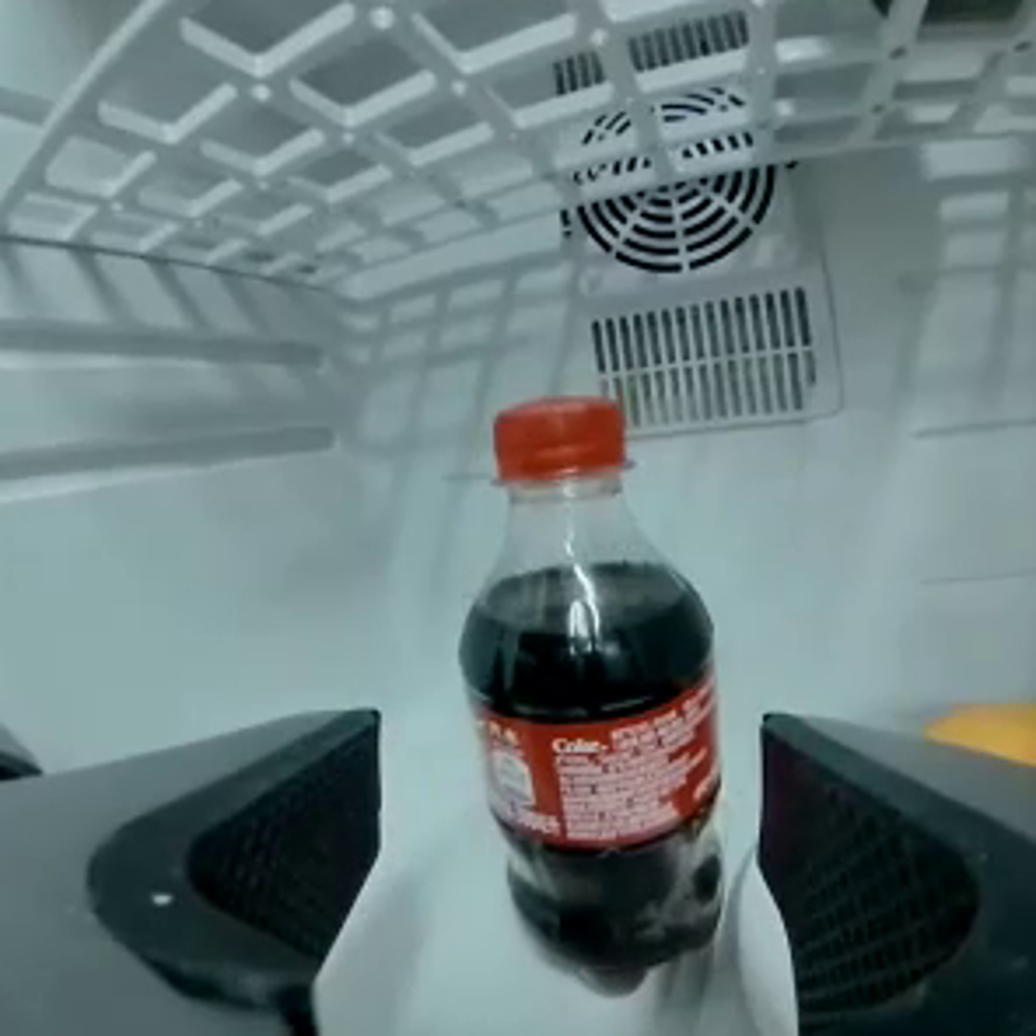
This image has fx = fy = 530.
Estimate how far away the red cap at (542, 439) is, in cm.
11.0
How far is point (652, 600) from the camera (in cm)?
10.5
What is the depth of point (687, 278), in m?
0.20
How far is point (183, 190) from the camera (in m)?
0.17
